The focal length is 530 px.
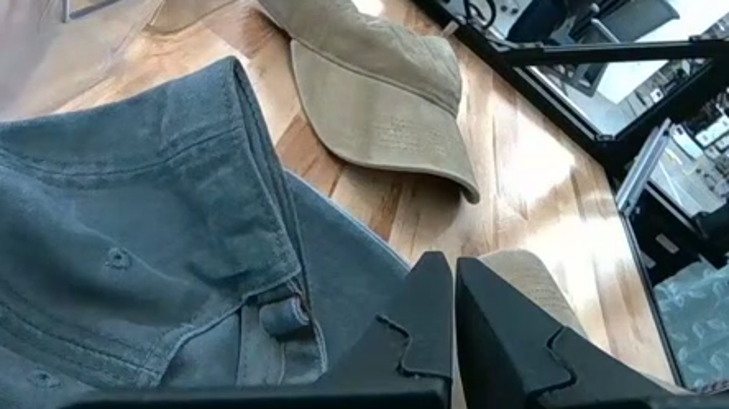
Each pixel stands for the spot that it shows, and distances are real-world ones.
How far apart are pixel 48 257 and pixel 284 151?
153mm

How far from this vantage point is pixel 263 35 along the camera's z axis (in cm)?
37.3

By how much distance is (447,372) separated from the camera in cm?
6.2

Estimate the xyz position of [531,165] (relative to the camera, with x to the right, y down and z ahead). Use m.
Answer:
(0.182, -0.043, 0.562)

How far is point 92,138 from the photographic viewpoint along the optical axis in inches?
7.93

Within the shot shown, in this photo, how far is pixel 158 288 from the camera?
0.193 m

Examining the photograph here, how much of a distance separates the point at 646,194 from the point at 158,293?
0.734m

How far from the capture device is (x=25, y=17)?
17.9 cm

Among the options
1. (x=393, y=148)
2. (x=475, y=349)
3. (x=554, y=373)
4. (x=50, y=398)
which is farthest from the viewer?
(x=393, y=148)

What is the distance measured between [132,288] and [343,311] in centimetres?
8.5

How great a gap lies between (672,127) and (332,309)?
26.58 inches

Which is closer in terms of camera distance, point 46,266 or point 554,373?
point 554,373

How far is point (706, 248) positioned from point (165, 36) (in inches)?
30.21

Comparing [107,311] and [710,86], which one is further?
[710,86]

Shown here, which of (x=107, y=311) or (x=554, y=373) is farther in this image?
(x=107, y=311)

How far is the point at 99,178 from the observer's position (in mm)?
200

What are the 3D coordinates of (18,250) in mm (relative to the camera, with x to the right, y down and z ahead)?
(-102, 14, 169)

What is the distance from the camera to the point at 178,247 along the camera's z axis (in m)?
0.202

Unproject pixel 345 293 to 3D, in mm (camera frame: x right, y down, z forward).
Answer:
(-7, 38, 235)

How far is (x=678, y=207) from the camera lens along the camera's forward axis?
742mm

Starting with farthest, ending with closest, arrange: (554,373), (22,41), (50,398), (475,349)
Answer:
(22,41), (50,398), (475,349), (554,373)

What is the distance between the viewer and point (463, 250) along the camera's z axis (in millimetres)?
368

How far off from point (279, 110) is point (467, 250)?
15.7 centimetres
